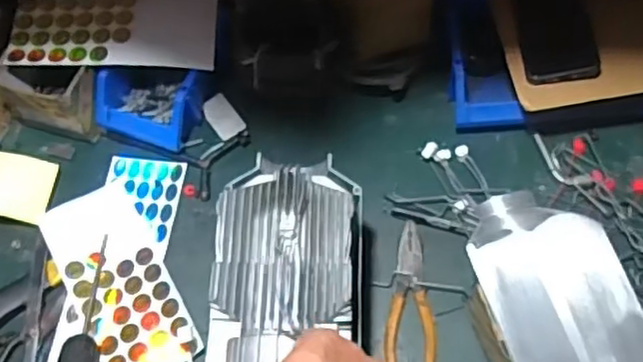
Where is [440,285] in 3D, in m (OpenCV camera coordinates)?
(0.130, 0.114, 0.727)

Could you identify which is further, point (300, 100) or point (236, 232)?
point (300, 100)

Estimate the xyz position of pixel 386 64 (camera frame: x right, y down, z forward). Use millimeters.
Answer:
(79, -141, 801)

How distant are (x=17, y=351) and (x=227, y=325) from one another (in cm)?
30.6

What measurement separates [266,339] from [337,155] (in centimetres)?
31.9

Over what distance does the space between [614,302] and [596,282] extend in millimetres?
24

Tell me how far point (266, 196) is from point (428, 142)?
0.275 meters

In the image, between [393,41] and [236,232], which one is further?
[393,41]

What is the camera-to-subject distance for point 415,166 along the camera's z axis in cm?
79.3

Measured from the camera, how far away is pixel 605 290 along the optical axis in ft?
2.006

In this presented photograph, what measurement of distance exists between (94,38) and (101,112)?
3.49 inches

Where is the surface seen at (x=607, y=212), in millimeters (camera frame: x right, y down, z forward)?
(326, 36, 754)

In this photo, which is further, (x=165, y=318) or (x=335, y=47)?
(x=335, y=47)

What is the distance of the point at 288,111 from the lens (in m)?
0.833

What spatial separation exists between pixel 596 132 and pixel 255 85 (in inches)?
16.50

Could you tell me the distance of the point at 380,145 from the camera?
2.667 feet

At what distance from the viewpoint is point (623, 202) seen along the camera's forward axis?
0.766 metres

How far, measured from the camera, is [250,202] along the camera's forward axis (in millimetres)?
595

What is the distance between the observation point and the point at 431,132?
0.817 m

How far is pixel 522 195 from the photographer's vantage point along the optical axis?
67.2 cm

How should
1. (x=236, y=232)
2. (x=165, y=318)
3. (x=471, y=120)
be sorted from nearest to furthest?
(x=236, y=232) → (x=165, y=318) → (x=471, y=120)

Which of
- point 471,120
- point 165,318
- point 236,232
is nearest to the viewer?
point 236,232

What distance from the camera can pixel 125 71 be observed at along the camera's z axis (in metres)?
0.820
